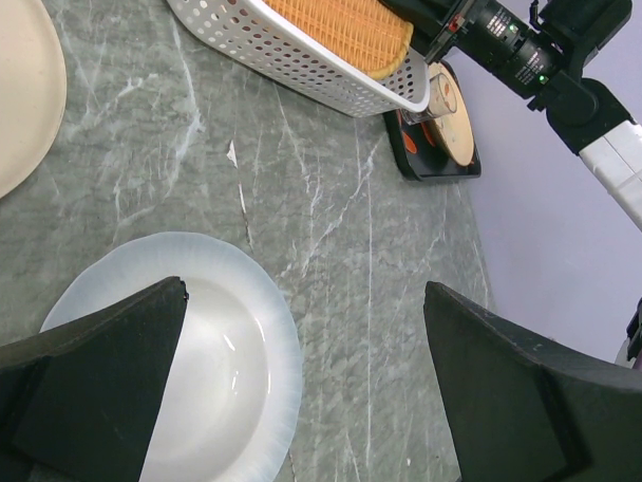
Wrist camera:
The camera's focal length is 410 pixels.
Input: Is the point at column 556, row 105 or the point at column 107, row 459 the nearer one?
Output: The point at column 107, row 459 sits closer.
Input: Depth estimate for the point at column 319, row 205, please.
Output: It's about 43.9 cm away.
Input: How do the point at column 261, row 10 and the point at column 532, row 465 compare, which is closer to the camera?
Output: The point at column 532, row 465 is closest.
